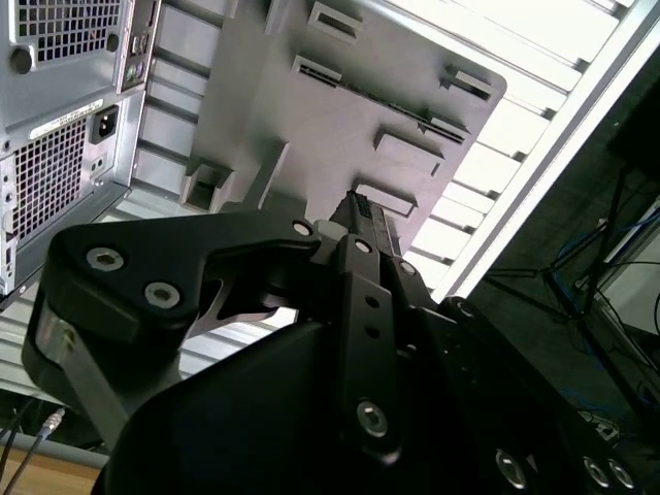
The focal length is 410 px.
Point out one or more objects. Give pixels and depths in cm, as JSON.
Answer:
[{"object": "ram", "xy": [397, 106], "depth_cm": 32.4}, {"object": "holder plate", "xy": [309, 135], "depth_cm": 34.1}]

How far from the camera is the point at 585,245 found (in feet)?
4.092

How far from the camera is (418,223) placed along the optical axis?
1.250ft

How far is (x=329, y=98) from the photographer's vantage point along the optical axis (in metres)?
0.325

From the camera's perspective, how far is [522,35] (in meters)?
0.301

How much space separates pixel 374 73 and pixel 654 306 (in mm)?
1455

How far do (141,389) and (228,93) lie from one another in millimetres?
301

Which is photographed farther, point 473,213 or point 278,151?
point 473,213

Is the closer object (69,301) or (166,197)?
(69,301)

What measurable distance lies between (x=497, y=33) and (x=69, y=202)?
13.50 inches

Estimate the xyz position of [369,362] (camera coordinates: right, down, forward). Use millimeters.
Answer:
(8, 22, 76)

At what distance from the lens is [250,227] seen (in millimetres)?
106

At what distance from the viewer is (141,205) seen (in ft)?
1.277

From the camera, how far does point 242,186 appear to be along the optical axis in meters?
0.368

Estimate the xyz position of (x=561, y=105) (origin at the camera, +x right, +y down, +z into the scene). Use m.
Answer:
(0.189, -0.113, 0.329)

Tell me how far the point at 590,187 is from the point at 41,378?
1.448 meters

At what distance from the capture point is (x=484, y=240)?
1.303 ft

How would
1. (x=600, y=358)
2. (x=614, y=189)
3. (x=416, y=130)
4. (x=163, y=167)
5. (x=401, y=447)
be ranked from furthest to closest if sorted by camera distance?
(x=614, y=189)
(x=600, y=358)
(x=163, y=167)
(x=416, y=130)
(x=401, y=447)
